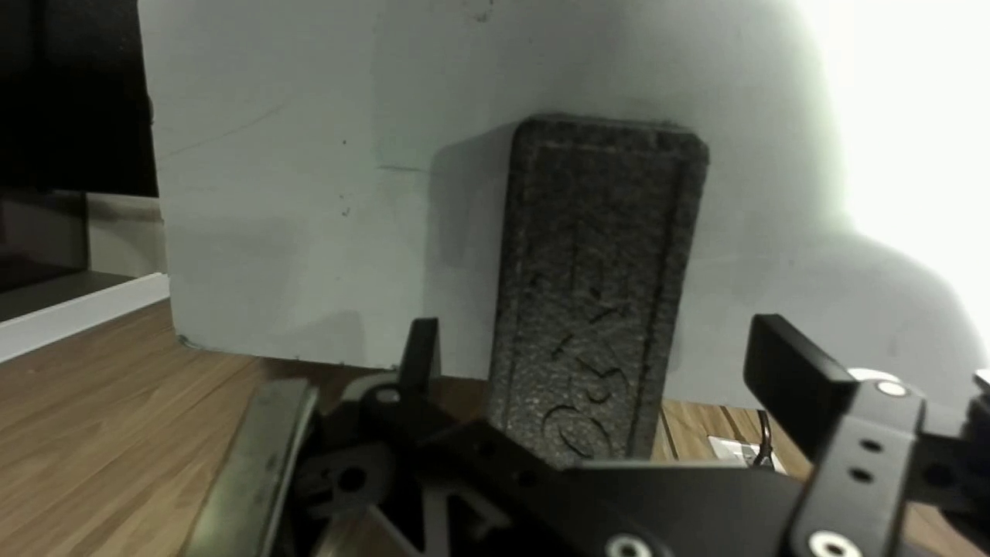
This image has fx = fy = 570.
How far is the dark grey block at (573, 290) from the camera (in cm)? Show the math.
Physical size ≈ 5.2 cm
Opposite edges: (499, 283), (678, 302)
Size in the image = √((678 - 499)² + (302 - 283)²) = 180 px
Depth = focal length × physical size / size in the image = 570 × 5.2 / 180 = 16.5 cm
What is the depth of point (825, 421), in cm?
12.6
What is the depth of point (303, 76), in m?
0.182
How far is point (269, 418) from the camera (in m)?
0.103
